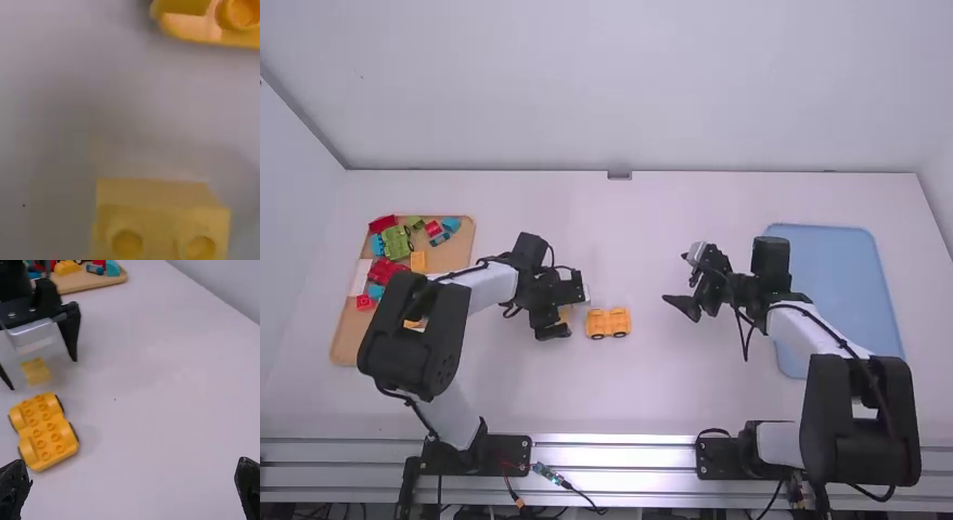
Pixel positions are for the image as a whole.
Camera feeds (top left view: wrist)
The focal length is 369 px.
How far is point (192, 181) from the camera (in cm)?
10.6
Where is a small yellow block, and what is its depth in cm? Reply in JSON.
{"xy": [159, 228], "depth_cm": 8.4}
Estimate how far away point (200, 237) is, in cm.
8.6
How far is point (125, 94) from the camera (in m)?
0.104
